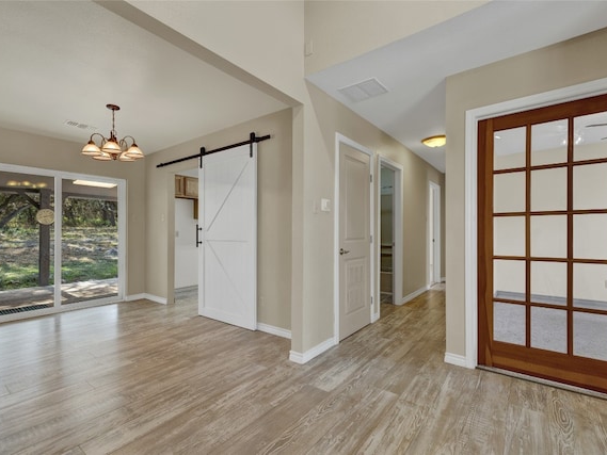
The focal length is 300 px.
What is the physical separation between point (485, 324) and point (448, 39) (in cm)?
233

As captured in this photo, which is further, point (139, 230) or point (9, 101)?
point (139, 230)

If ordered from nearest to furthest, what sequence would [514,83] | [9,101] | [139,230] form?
[514,83] → [9,101] → [139,230]

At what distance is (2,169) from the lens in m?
3.94

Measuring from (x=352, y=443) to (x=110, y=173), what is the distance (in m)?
5.39

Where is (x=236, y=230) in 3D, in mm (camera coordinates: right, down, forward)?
(-898, 44, 3875)

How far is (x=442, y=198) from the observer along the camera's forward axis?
7.47 m

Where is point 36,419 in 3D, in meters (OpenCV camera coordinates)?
(-1.76, 1.27, 1.88)

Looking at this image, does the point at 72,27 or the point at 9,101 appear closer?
the point at 72,27

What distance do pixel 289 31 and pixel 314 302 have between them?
2.51 m

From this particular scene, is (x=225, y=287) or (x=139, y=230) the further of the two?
(x=139, y=230)

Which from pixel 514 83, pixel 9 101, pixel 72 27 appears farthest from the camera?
pixel 9 101

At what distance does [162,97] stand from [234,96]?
0.79 m

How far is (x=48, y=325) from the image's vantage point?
379 centimetres

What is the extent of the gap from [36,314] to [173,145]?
3.26 metres

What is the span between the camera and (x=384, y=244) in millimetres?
5600

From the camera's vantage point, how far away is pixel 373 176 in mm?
4045

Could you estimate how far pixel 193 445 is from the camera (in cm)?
167

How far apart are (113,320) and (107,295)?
1258 millimetres

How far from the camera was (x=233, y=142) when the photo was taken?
13.0ft

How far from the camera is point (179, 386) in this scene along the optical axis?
2323 millimetres

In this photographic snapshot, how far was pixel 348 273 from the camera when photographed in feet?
11.4

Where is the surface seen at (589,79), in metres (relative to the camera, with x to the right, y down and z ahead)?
(2.06, -1.07, 2.22)
